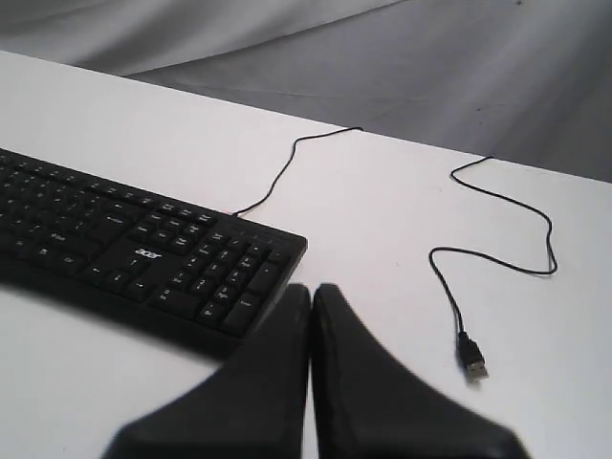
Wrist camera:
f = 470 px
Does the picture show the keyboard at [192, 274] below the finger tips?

no

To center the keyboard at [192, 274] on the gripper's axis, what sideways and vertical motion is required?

88 mm left, 105 mm down

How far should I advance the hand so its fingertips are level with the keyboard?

232 mm

